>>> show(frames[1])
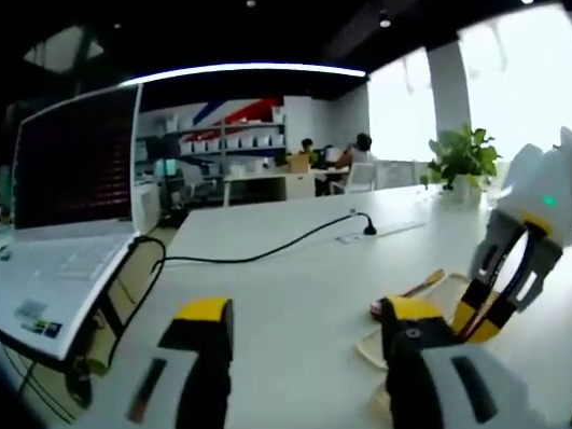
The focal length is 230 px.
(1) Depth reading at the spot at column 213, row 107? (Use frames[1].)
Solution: 4.76 m.
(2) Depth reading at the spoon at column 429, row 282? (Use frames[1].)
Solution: 0.31 m.
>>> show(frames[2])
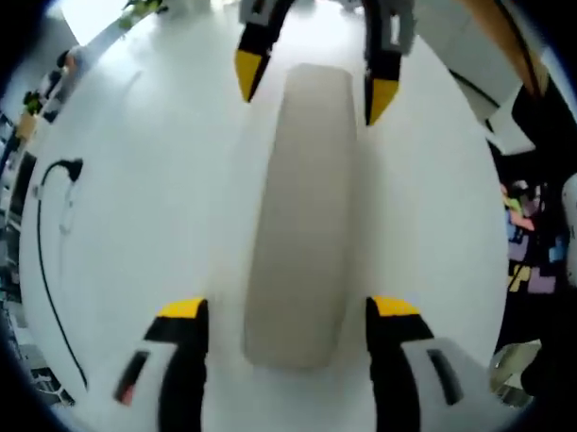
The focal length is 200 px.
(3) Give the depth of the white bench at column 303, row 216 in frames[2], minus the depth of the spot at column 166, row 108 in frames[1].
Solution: -4.35 m.
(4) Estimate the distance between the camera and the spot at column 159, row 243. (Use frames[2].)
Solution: 0.14 m.
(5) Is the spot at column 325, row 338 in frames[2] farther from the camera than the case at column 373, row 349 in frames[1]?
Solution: No.
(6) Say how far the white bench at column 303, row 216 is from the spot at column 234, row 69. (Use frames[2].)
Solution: 0.20 m.
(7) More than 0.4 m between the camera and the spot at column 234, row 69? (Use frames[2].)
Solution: No.
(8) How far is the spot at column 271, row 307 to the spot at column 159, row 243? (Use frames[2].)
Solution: 0.11 m.
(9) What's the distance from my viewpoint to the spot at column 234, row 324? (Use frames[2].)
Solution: 0.12 m.
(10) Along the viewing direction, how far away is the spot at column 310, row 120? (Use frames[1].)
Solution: 5.16 m.
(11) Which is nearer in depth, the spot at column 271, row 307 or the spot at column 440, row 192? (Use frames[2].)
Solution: The spot at column 271, row 307.
